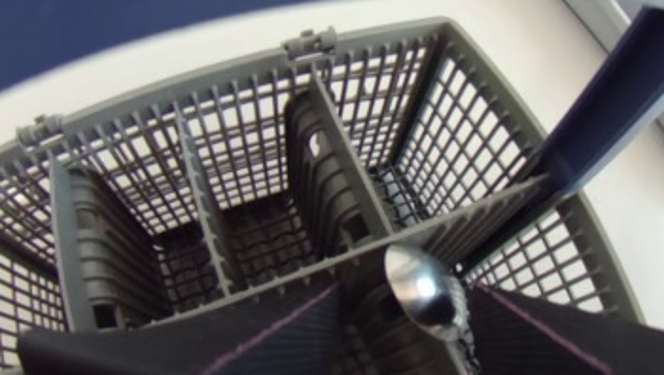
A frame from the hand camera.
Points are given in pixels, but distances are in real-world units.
Going straight from pixel column 146, row 61 to pixel column 570, row 148 covers 11.1 in.
The z-distance from the camera to pixel column 471, row 224 is 5.4 in.
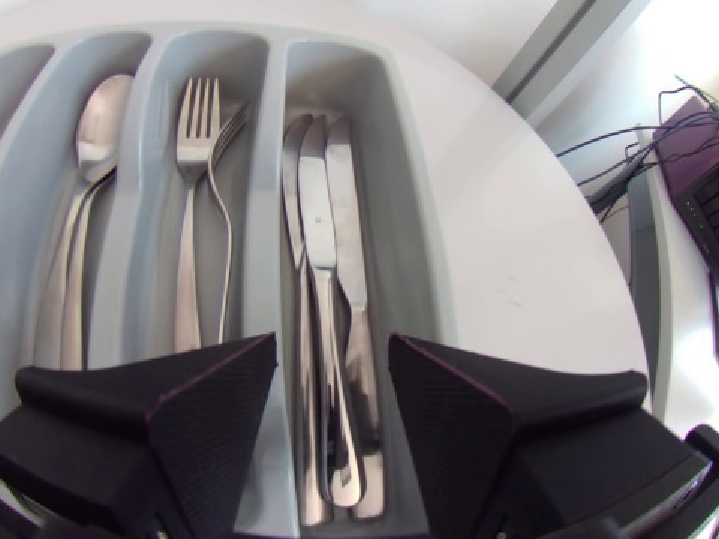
Going straight from pixel column 525, row 440 to pixel column 141, row 163 covers 6.5 in.
The z-distance from the camera to pixel column 474, row 334 is 7.4 in.
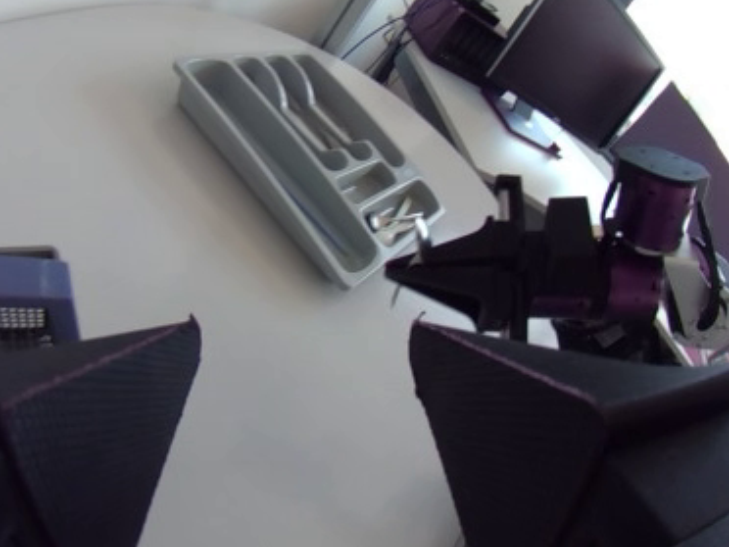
Going straight from pixel column 259, row 355 to pixel column 512, row 120 covers 47.6 in.
The z-distance from the camera to pixel column 98, row 18 is 20.5 in.
